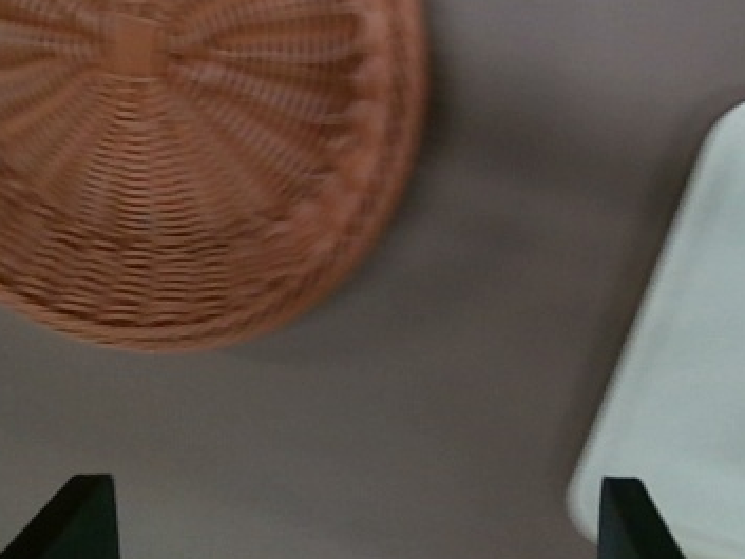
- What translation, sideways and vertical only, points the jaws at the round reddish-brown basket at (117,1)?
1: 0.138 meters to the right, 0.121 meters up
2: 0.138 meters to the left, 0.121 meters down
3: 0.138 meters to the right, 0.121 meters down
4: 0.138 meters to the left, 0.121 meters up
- 4
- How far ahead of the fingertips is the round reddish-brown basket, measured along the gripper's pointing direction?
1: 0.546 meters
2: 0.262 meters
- 2
